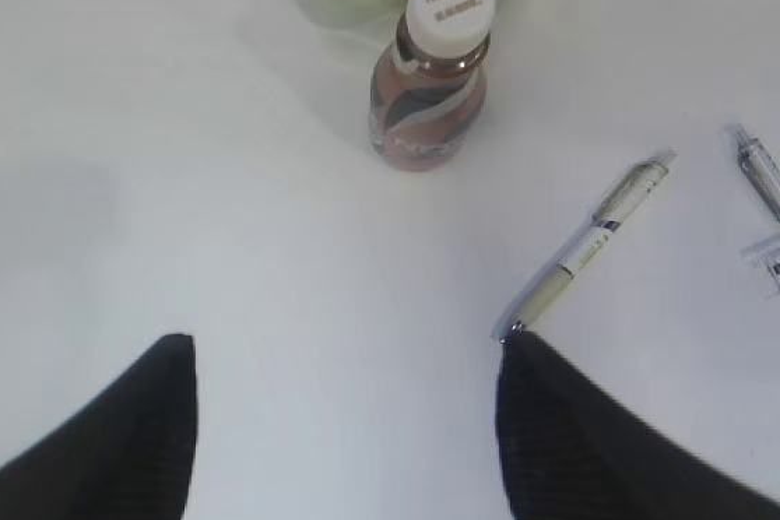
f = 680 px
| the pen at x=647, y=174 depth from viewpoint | 15.4 in |
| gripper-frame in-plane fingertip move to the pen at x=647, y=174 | 6.8 in right and 2.1 in down |
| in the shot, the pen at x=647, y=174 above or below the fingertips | above |
